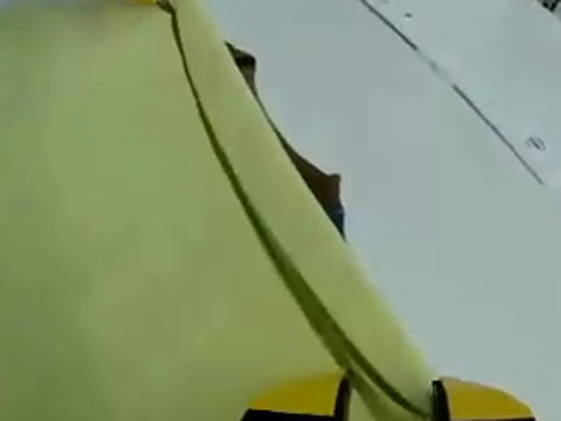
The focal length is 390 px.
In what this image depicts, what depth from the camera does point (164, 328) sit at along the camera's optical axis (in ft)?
0.426

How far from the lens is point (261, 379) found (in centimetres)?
12.2

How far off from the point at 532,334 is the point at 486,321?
29 mm

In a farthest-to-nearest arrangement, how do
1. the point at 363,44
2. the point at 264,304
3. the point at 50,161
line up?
the point at 363,44
the point at 50,161
the point at 264,304

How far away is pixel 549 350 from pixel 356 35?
28.1 cm

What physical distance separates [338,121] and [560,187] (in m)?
0.174

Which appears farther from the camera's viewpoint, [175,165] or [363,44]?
[363,44]

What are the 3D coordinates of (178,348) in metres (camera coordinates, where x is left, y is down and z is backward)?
(0.037, 0.047, -0.126)

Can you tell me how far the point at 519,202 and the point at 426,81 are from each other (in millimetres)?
126

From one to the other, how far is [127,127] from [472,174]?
201 mm

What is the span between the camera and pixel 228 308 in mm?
136

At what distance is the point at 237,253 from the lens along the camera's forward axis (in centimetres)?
15.1

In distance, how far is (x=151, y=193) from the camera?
15.8cm

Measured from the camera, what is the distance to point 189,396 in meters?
0.117

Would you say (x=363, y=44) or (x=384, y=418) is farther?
(x=363, y=44)

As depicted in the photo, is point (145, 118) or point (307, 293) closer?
point (307, 293)

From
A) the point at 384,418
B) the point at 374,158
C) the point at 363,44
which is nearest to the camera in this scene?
the point at 384,418

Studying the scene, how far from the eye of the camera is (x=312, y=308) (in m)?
0.140

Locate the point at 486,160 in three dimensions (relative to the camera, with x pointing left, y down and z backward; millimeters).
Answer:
(-137, -34, -233)

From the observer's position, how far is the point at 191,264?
0.473 ft

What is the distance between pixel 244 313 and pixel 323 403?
0.169 feet

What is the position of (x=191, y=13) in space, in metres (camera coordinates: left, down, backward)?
(0.070, -0.135, -0.246)

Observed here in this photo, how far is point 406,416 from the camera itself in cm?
11.8
